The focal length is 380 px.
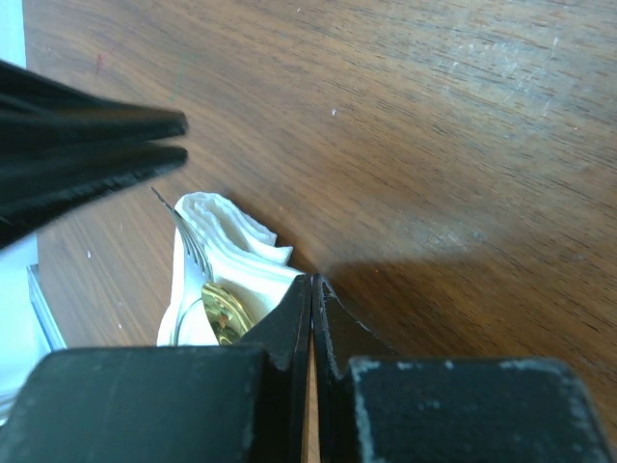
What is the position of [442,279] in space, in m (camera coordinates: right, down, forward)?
(0.039, 0.013, 0.118)

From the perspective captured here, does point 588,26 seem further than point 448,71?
No

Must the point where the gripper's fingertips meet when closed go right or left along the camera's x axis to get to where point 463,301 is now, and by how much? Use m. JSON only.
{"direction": "right", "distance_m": 0.046}

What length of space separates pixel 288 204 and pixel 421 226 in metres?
0.06

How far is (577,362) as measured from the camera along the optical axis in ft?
0.32

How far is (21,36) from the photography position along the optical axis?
0.44m

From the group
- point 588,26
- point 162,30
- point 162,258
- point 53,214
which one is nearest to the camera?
point 588,26

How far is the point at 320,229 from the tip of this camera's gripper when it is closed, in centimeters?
2.2

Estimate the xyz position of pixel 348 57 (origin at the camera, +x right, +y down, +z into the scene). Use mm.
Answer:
(11, -62, 129)

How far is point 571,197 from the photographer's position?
0.09 m

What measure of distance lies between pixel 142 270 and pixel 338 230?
20.6 cm

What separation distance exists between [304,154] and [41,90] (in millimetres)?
86

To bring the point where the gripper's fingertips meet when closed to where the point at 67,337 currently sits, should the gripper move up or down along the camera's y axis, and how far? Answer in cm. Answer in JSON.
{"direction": "down", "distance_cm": 12.0}

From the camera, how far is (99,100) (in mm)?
108

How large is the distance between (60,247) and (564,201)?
533 millimetres

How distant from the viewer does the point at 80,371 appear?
33 mm

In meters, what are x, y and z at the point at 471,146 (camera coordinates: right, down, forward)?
(0.044, -0.026, 0.106)

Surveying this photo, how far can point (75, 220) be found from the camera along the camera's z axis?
15.68 inches

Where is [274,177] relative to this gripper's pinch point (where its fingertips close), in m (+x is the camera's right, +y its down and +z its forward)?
(-0.017, -0.044, 0.016)

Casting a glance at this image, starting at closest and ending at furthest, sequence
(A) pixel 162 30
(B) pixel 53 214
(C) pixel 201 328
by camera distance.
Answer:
(B) pixel 53 214 < (C) pixel 201 328 < (A) pixel 162 30

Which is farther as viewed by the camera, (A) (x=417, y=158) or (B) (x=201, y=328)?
(B) (x=201, y=328)

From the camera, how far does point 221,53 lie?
178 mm

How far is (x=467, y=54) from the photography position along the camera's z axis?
0.337 feet

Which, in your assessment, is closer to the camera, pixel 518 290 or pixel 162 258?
pixel 518 290

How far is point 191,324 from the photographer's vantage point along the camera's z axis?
191 millimetres

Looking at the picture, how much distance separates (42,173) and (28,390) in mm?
92
